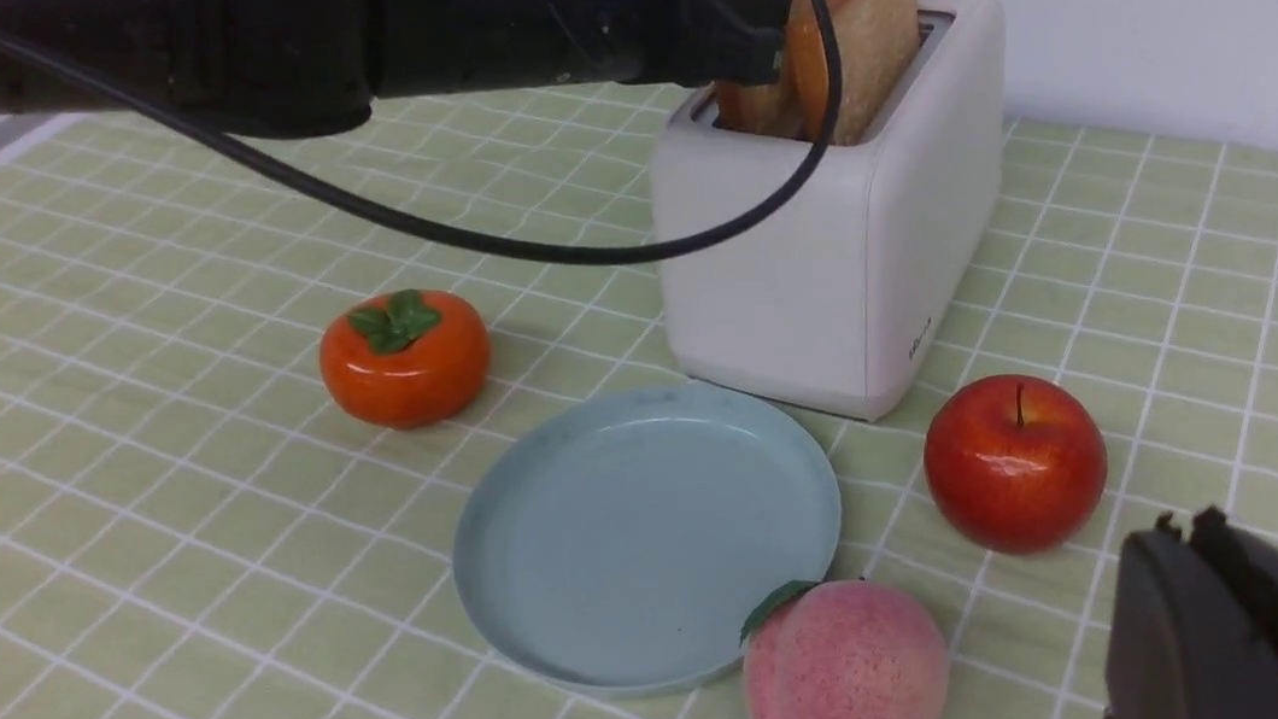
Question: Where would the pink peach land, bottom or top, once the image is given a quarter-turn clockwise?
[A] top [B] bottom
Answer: [B]

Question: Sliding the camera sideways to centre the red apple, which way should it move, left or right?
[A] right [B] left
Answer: [A]

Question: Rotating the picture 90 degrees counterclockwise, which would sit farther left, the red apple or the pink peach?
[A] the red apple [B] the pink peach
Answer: [A]

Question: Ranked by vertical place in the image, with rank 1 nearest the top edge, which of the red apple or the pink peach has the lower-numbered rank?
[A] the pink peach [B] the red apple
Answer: [B]

